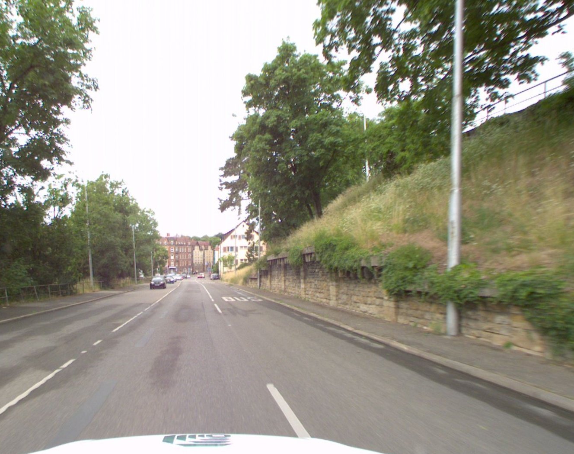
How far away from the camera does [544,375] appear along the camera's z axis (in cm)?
652

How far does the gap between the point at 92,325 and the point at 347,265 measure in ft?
29.6

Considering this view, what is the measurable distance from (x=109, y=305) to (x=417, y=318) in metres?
14.9

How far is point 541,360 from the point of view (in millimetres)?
7407

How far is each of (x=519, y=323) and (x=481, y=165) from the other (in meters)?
10.2

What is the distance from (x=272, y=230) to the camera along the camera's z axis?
124 feet

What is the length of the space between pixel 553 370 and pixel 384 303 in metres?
6.71

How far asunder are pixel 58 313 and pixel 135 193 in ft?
136

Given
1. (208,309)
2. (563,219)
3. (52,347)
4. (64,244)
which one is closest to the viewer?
(52,347)

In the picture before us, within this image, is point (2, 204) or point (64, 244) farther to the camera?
point (64, 244)

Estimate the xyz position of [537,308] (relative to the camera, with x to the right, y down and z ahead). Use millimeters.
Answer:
(3906, 1358, 7806)

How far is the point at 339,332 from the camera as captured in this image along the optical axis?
36.9 feet

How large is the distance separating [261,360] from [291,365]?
1.82 feet

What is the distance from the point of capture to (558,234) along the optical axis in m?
8.84

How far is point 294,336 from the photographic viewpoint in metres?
10.2

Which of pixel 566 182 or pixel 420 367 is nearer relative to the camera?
pixel 420 367

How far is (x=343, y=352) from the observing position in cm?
835

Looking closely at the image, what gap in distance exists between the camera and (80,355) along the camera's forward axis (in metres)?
7.06

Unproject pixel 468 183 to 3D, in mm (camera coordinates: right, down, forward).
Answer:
(5989, -1369, 16639)

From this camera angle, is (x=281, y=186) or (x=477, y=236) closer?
(x=477, y=236)

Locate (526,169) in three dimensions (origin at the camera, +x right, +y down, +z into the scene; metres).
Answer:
(6.73, -1.56, 14.51)

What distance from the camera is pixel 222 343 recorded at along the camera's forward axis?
8741 millimetres

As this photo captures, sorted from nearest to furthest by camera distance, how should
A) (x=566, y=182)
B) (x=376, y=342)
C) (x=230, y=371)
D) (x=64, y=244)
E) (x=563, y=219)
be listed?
1. (x=230, y=371)
2. (x=563, y=219)
3. (x=376, y=342)
4. (x=566, y=182)
5. (x=64, y=244)
